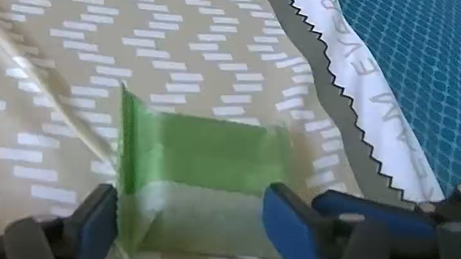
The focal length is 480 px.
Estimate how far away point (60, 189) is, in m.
0.157
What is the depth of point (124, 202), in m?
0.152
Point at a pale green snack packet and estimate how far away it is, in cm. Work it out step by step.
Pixel: (193, 178)
Endpoints: (119, 171), (288, 179)
Apparent size = √((288 − 119)² + (179 − 171)²) = 169 px
Actual size ≈ 5.9 cm
Depth = focal length × actual size / apparent size = 480 × 5.9 / 169 = 16.8 cm
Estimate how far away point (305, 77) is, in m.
0.246
